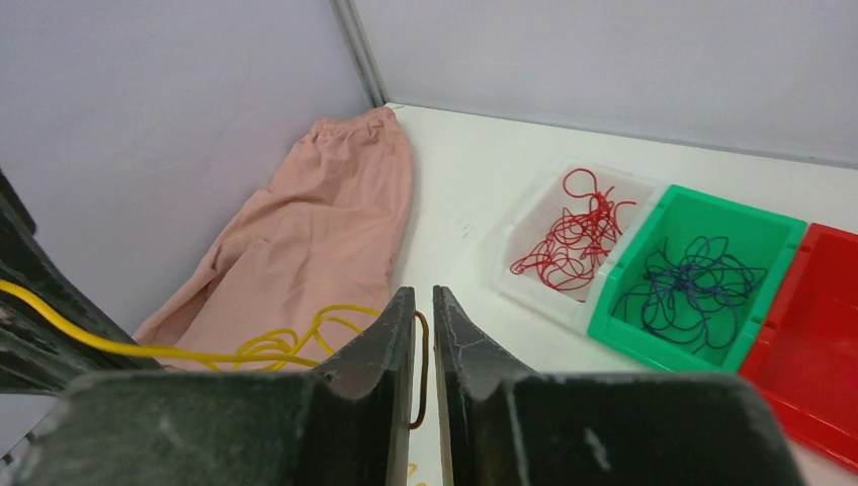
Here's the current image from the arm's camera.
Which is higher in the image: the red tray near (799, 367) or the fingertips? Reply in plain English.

The fingertips are higher in the image.

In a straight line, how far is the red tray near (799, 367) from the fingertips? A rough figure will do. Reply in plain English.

Distance from the fingertips to the red tray near (799, 367): 0.42 m.

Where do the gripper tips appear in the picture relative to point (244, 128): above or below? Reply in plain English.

The gripper tips appear below point (244, 128) in the picture.

